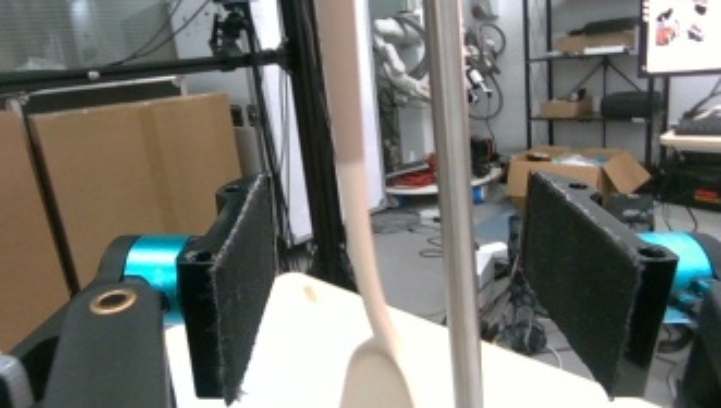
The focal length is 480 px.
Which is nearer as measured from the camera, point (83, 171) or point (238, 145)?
point (83, 171)

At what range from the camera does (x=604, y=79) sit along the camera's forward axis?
284.0 centimetres

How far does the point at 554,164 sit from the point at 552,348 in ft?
4.16

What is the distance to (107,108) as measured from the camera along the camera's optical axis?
1.81 m

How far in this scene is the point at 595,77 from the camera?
286.9 centimetres

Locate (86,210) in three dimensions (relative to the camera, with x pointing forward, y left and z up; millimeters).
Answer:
(1797, 1058, -25)

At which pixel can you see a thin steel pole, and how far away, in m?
[449,190], 0.255 m

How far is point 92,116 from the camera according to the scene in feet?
5.83

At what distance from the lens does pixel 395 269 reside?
7.528 ft

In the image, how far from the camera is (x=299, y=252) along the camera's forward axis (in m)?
2.21

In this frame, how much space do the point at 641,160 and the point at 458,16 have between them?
2938 mm

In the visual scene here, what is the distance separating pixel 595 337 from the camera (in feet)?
0.27

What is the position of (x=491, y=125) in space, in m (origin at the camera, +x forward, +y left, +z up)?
(3.412, -0.939, 0.566)

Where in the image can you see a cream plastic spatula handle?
(351, 180)

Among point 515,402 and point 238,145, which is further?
point 238,145

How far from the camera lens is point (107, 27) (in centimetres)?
261.4

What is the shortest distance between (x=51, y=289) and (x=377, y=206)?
1782 mm

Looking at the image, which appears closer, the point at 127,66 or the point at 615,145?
the point at 127,66

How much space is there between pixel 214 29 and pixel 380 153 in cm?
169.2
